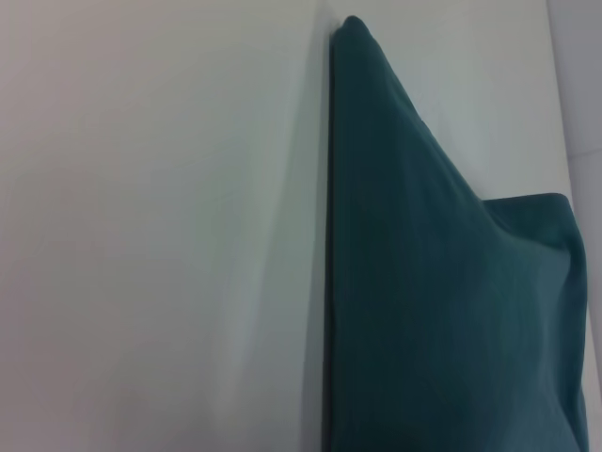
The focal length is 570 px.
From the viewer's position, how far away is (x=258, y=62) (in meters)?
0.215

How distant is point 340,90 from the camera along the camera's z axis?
0.263 m

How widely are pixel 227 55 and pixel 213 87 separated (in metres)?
0.017

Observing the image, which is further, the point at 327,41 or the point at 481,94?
the point at 481,94

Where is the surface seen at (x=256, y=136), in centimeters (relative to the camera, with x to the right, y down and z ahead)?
(-1.4, -3.4, 20.5)

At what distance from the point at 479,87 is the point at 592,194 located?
1.394 ft

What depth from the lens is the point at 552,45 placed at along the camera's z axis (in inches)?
36.59

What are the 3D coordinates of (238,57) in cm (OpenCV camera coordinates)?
(-2.0, -6.1, 20.5)

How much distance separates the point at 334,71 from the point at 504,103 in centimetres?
34.8

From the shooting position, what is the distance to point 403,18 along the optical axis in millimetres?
356

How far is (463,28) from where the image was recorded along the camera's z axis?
18.68 inches

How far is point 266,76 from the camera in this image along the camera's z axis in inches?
8.56

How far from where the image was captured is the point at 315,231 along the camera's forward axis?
229 millimetres

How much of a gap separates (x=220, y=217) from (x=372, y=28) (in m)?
0.179

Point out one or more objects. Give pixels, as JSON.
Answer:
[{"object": "shirt", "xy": [423, 283]}]

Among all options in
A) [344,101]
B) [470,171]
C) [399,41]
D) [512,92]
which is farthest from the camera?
[512,92]

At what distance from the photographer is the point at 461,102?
43.1 cm

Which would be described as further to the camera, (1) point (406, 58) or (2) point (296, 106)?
(1) point (406, 58)
